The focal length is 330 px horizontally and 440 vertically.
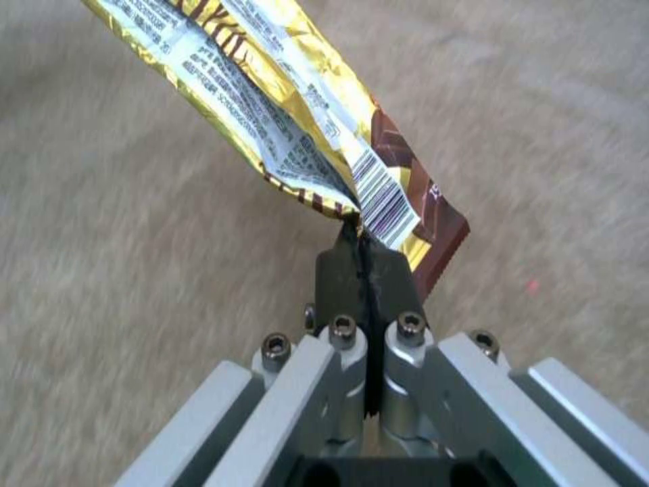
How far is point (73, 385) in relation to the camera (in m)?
0.164

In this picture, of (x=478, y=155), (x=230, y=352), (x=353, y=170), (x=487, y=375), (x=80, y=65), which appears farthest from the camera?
(x=80, y=65)

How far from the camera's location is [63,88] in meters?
0.319

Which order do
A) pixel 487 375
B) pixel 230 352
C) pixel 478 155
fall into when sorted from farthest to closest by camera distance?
pixel 478 155 > pixel 230 352 > pixel 487 375

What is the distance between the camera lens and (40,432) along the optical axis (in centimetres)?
15.2

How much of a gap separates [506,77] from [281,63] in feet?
1.052

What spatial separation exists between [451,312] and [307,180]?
0.112 meters

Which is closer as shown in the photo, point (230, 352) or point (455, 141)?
point (230, 352)

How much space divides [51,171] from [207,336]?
0.180 m

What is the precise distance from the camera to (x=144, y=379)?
0.167 m

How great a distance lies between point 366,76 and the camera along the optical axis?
0.349 meters

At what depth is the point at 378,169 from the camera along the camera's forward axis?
0.480ft

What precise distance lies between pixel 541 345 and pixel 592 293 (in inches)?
2.13

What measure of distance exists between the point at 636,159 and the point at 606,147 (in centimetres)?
2.2

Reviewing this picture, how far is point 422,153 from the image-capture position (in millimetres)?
278

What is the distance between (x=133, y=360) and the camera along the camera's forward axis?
6.77 inches

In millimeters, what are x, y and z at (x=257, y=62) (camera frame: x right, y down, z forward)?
(-26, -54, 130)

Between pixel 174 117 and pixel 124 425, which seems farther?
pixel 174 117

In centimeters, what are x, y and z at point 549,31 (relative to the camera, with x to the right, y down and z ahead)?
(29.7, -21.0, 42.8)

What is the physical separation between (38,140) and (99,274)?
145 mm

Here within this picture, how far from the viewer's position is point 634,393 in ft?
0.548

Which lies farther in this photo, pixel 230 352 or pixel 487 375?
pixel 230 352

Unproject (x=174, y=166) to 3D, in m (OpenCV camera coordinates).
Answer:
(-0.118, -0.046, 0.259)
